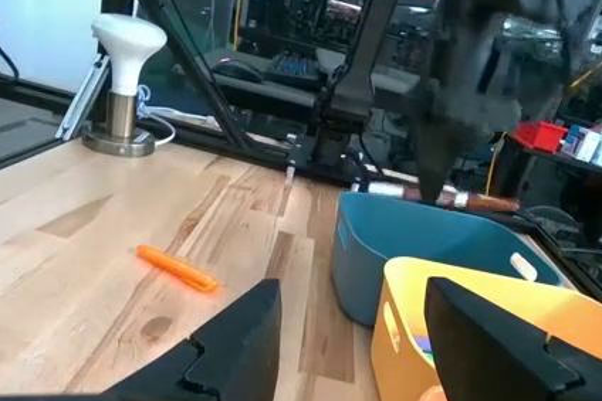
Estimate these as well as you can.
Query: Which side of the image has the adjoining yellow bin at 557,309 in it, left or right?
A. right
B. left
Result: A
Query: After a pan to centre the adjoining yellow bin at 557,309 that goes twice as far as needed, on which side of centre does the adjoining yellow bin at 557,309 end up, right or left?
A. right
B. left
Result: B
